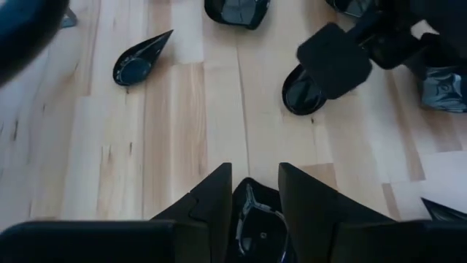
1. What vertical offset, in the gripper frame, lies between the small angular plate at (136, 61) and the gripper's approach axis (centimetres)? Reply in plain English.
4.0 cm up in the tool frame.
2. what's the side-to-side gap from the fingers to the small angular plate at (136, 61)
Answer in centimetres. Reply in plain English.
13.6 cm left.
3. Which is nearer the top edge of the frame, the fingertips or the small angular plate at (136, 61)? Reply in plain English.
The small angular plate at (136, 61) is nearer the top of the frame than the fingertips.
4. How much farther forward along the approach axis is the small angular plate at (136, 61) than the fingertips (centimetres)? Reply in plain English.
Still 21.6 cm.
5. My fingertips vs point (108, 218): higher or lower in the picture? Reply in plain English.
In the picture, the fingertips appear higher than point (108, 218).
